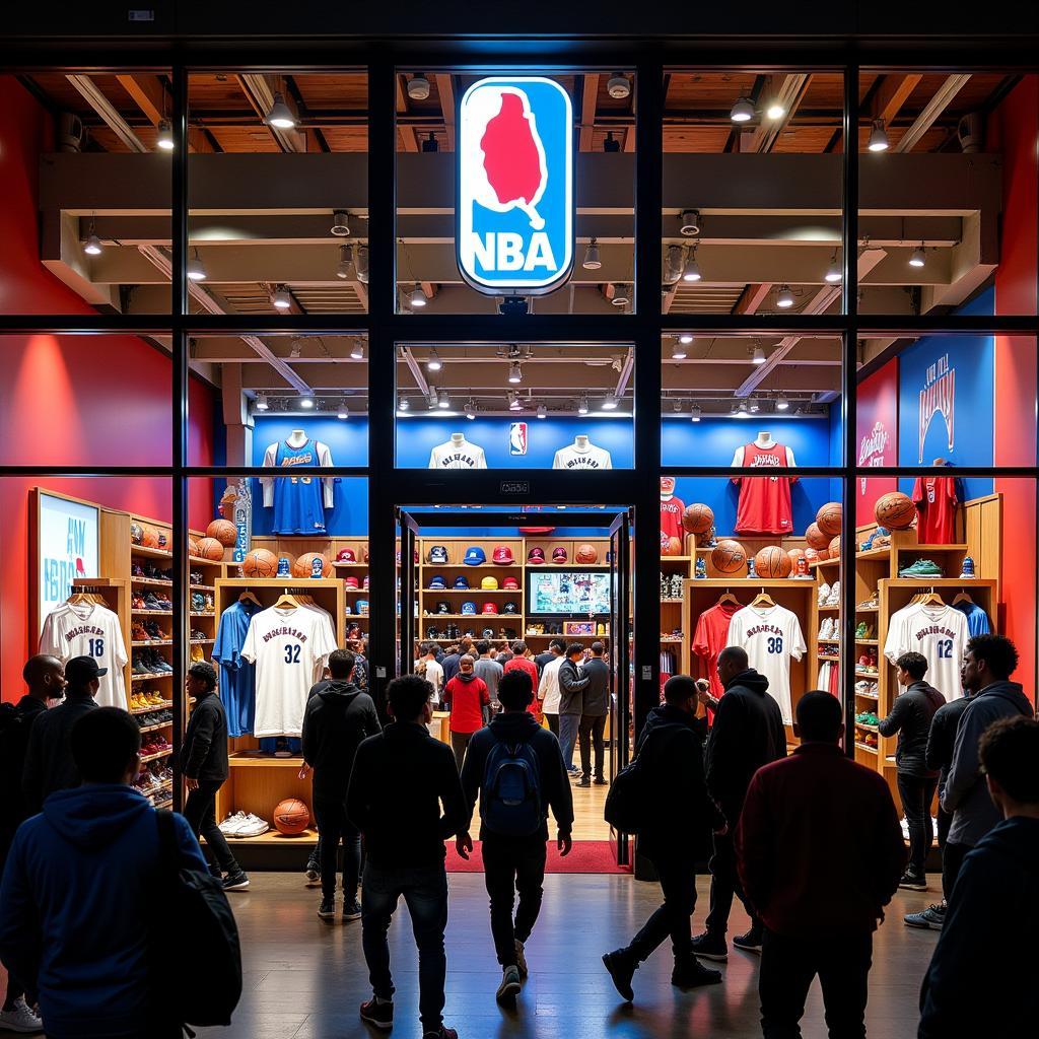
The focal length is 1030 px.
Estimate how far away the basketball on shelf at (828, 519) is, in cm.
956.2
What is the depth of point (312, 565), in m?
10.238
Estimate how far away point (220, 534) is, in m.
9.680
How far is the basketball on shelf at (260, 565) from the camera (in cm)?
860.9
